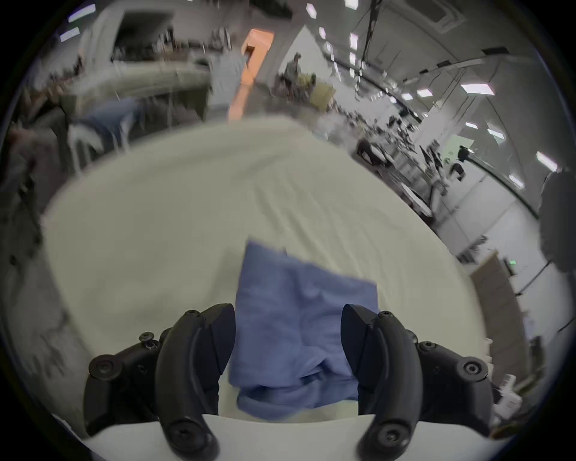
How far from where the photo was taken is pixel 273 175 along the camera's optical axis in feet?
1.39

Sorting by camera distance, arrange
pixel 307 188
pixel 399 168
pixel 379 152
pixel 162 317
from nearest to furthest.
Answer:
pixel 162 317 < pixel 307 188 < pixel 379 152 < pixel 399 168

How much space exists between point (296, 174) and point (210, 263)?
1.172 feet

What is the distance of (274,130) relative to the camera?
2.234 feet

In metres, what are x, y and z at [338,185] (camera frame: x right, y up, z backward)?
(0.174, 0.159, -0.562)

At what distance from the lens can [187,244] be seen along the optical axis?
222mm

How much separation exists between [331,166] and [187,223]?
0.60 meters

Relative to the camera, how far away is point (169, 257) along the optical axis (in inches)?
7.82

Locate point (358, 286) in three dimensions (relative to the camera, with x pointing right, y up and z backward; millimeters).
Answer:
(131, -103, -290)

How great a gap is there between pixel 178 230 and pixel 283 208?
0.21 metres

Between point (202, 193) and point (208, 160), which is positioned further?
point (208, 160)

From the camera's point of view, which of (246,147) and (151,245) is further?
(246,147)

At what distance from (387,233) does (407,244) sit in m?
0.14

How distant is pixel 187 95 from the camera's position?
106.3 cm

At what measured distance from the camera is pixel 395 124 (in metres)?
2.62

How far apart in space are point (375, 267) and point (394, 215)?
422 millimetres

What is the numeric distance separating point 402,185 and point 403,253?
1308mm

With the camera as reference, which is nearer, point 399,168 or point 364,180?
point 364,180

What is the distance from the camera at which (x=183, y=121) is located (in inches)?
52.60

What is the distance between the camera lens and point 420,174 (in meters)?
3.67

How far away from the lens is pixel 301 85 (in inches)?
187.02

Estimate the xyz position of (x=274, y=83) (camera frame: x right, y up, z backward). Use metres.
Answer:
(-0.511, 5.632, -4.885)

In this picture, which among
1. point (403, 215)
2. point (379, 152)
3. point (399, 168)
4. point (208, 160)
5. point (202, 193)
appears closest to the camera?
point (202, 193)
